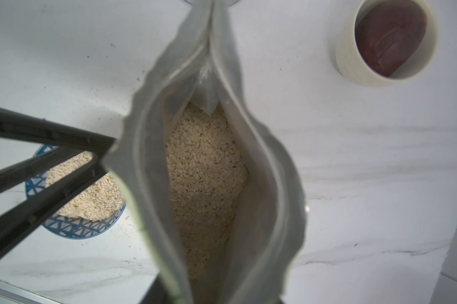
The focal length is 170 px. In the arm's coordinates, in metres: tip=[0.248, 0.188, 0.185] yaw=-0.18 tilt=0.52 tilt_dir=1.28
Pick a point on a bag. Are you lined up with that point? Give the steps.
Bag: at (254, 256)
Where the gripper would land: (206, 197)
Offset right in the picture ~ 0.016 m
Offset up in the picture ~ 0.009 m (measured parallel to the ground, though from here the point appears below the landing spot)
Picture right, in the arm's axes = (cos(yaw), sin(yaw)) = (cos(-0.18), sin(-0.18)) = (0.984, -0.179)
Picture up, in the arm's axes = (-sin(yaw), cos(yaw)) = (0.179, 0.984)
Move = offset right * picture right + offset up * picture up = 0.016 * (0.984, -0.179) + 0.009 * (0.179, 0.984) = (0.017, 0.006) m
Goal = tip + move = (0.248, 0.188) + (0.017, 0.006) = (0.265, 0.194) m
Length of the move = sqrt(0.017**2 + 0.006**2) = 0.018 m
Lined up (within 0.02 m)? 0.018 < 0.02, so yes
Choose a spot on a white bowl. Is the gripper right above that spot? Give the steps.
White bowl: at (354, 69)
Where the gripper would land: (206, 197)
Offset right in the picture ~ 0.196 m
Offset up in the picture ~ 0.167 m
Picture right, in the arm's axes = (cos(yaw), sin(yaw)) = (cos(-0.18), sin(-0.18)) = (0.984, -0.179)
Picture up, in the arm's axes = (-sin(yaw), cos(yaw)) = (0.179, 0.984)
Move = offset right * picture right + offset up * picture up = 0.196 * (0.984, -0.179) + 0.167 * (0.179, 0.984) = (0.223, 0.129) m
Goal = tip + move = (0.248, 0.188) + (0.223, 0.129) = (0.471, 0.317) m
Length of the move = sqrt(0.223**2 + 0.129**2) = 0.258 m
Lined up (within 0.02 m)? 0.258 >= 0.02, so no
